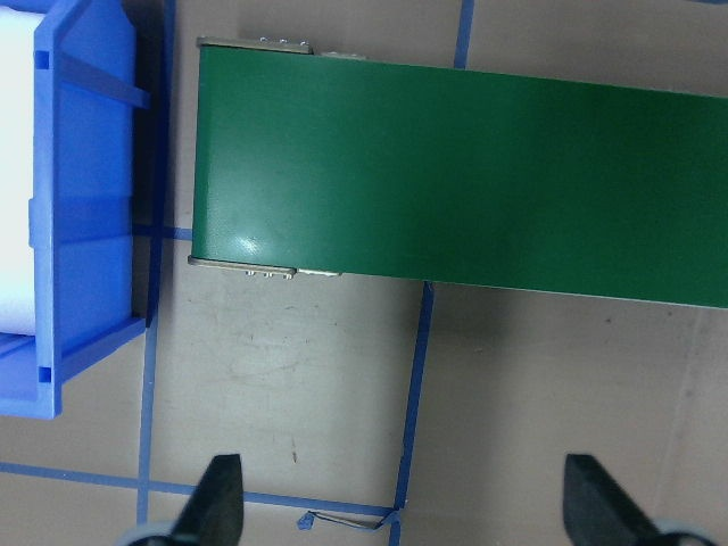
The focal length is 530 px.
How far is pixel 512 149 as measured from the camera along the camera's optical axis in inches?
14.84

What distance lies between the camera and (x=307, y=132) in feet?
1.234

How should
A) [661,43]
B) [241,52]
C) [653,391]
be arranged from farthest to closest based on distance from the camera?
[653,391]
[661,43]
[241,52]

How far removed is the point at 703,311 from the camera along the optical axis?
0.462m

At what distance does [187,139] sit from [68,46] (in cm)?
12.9

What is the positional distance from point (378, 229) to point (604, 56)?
0.789 ft

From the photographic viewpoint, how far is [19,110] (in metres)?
0.405

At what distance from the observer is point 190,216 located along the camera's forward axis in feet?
1.487

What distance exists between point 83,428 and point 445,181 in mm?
393

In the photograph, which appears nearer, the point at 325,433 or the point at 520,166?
the point at 520,166

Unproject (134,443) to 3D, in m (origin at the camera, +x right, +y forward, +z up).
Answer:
(-0.214, 0.485, -0.155)

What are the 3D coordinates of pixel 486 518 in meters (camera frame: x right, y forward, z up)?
(0.112, 0.493, -0.227)

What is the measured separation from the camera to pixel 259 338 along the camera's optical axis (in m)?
0.469

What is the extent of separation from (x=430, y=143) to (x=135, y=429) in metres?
0.364

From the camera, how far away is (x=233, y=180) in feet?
1.251

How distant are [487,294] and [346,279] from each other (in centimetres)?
12.4

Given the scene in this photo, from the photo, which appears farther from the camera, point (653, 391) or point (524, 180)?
point (653, 391)

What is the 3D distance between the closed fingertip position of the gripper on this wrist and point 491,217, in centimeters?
25.7

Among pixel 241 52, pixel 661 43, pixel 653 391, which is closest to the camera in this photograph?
pixel 241 52

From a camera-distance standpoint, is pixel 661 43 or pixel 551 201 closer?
pixel 551 201

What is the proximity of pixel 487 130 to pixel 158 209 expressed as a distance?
0.916ft

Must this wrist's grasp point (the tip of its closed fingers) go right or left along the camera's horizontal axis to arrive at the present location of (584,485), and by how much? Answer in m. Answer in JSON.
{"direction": "right", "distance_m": 0.042}

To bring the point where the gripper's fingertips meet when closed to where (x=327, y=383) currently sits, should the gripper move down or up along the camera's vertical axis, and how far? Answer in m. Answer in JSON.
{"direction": "down", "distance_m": 0.040}

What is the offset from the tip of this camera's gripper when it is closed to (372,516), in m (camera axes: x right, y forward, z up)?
(-0.007, 0.333, -0.169)

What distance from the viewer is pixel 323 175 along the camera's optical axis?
381 millimetres

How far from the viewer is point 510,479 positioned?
487 mm

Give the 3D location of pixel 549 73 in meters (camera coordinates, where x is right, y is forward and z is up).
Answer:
(0.150, 0.433, 0.166)
